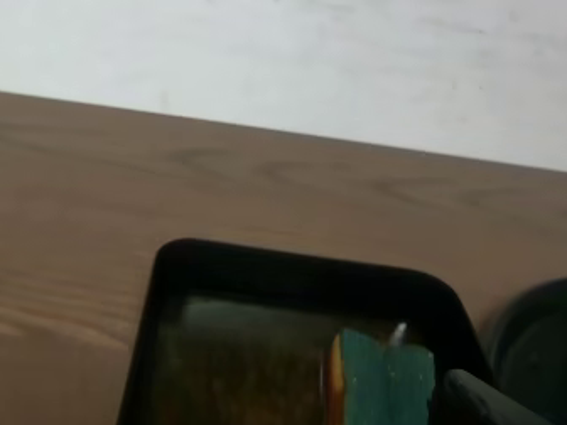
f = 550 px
Please tell me whether the spot at pixel (x=488, y=400) or the spot at pixel (x=81, y=392) is farther from the camera.
spot at pixel (x=81, y=392)

What's the depth of the spot at pixel (x=345, y=196) in this frame, in cm?
51.7

Which lies at a shorter distance from the camera: the spot at pixel (x=255, y=390) or the spot at pixel (x=5, y=39)?
spot at pixel (x=255, y=390)

Give me the depth of the spot at pixel (x=228, y=41). Give it in cm.
55.4

